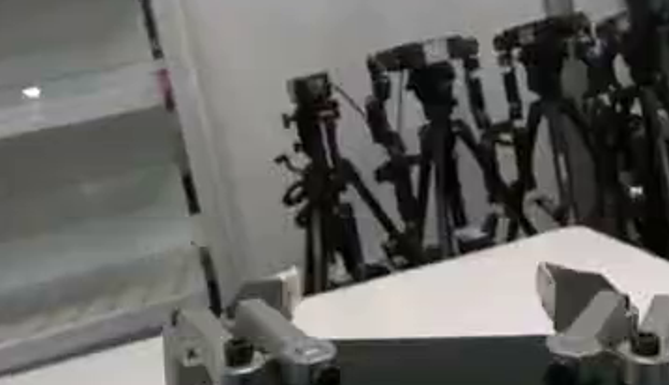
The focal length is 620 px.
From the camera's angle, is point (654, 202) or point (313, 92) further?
point (654, 202)

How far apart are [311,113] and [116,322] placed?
50.0 centimetres

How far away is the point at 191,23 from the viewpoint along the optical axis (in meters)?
1.62

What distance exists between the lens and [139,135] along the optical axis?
143.6 cm

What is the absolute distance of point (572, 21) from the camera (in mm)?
1211

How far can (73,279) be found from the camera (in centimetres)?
141.7

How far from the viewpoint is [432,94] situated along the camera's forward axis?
1.29m

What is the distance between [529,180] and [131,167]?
92.1 centimetres

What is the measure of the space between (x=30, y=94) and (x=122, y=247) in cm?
38.7

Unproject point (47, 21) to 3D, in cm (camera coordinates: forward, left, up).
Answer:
(141.6, 62.6, 37.8)

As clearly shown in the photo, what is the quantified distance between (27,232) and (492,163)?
1031 mm

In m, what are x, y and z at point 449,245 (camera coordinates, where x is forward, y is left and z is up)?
(1.287, -0.243, -0.110)

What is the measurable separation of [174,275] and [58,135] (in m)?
0.42

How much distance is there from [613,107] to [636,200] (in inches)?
9.64

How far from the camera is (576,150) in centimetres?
131.0

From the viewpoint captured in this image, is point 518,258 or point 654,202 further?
point 654,202

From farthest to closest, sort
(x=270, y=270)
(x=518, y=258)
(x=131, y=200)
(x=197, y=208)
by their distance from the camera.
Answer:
1. (x=270, y=270)
2. (x=131, y=200)
3. (x=197, y=208)
4. (x=518, y=258)

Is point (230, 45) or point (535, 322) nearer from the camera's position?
point (535, 322)

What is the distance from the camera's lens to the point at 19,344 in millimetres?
1088

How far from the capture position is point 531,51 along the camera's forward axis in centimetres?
132.3

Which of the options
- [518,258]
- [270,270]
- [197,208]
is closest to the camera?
[518,258]

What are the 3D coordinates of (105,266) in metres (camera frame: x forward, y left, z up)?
(1.460, 0.505, -0.161)

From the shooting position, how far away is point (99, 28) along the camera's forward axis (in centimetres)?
143.6
